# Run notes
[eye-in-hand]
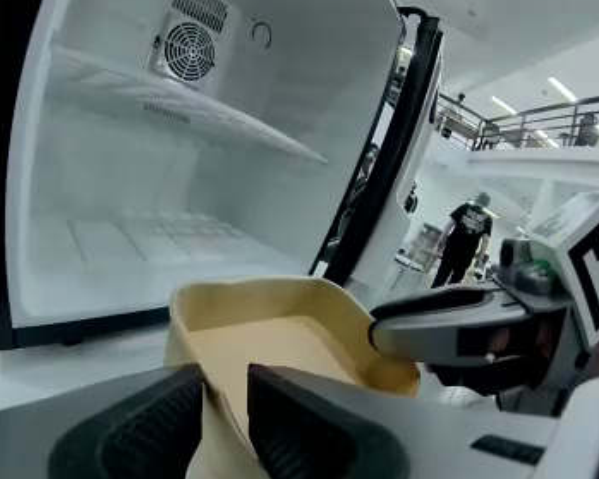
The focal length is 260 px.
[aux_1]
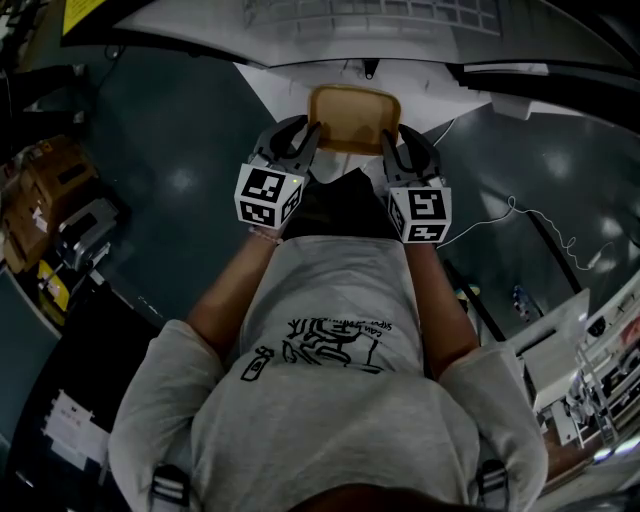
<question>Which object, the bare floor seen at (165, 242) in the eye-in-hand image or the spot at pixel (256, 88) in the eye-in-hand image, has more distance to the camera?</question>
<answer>The spot at pixel (256, 88) in the eye-in-hand image lies farther out.</answer>
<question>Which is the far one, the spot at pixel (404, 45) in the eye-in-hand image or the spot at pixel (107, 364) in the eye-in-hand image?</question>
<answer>The spot at pixel (404, 45) in the eye-in-hand image lies farther out.</answer>
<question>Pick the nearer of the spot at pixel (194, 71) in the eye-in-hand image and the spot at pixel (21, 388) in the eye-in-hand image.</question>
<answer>It looks like the spot at pixel (21, 388) in the eye-in-hand image is nearer.</answer>
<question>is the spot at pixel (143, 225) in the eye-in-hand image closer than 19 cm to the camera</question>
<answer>No.</answer>
